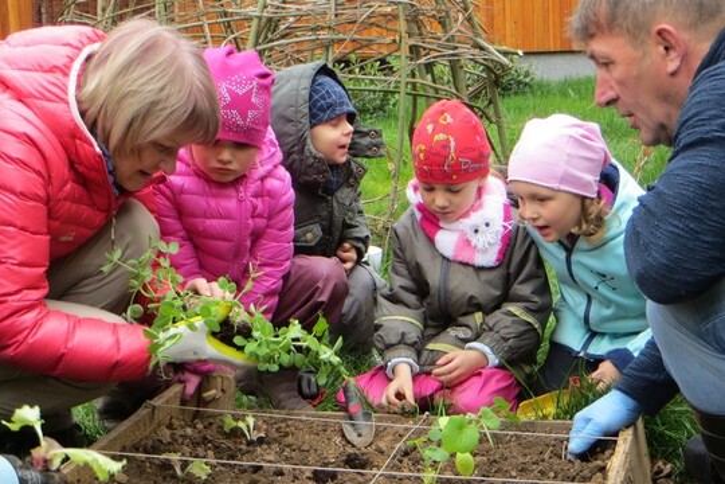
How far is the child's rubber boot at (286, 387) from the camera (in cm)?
330.1
